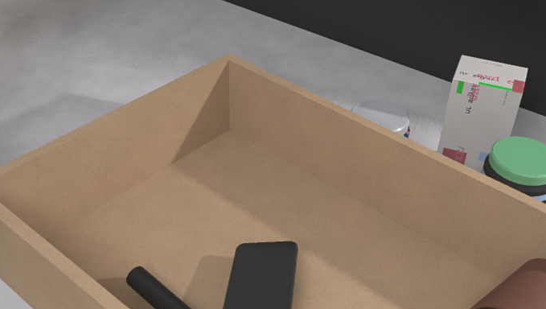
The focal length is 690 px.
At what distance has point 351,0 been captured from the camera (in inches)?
47.03

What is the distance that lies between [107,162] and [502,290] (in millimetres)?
481

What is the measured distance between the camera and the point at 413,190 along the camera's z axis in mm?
824

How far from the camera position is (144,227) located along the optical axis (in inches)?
33.38

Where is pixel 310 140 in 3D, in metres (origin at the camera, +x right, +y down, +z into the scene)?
(0.050, -0.019, 0.909)

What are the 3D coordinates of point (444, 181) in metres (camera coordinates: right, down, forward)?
(0.196, 0.031, 0.786)

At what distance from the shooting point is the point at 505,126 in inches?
33.90

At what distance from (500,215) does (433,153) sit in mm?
101

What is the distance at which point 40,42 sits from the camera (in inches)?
48.08

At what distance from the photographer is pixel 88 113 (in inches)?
41.29

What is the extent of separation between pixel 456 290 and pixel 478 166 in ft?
0.650

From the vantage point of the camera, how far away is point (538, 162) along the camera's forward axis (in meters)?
0.770

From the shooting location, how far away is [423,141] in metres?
1.015

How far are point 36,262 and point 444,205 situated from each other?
0.452m
